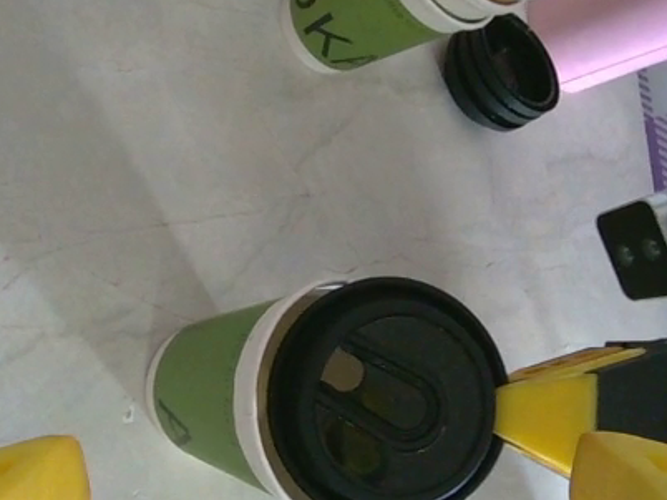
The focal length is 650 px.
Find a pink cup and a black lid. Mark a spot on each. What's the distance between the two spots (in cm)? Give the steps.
Pink cup: pixel (651, 4), depth ≈ 51.1 cm
Black lid: pixel (389, 446), depth ≈ 22.0 cm
Gap across the image ≈ 34.3 cm
Depth gap = 51.1 - 22.0 = 29.1 cm
Straight-line distance = sqrt(gap across the image^2 + depth gap^2) = sqrt(34.3^2 + 29.1^2) = 45.0 cm
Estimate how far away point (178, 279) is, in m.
0.328
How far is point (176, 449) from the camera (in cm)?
31.2
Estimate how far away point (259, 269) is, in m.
0.359
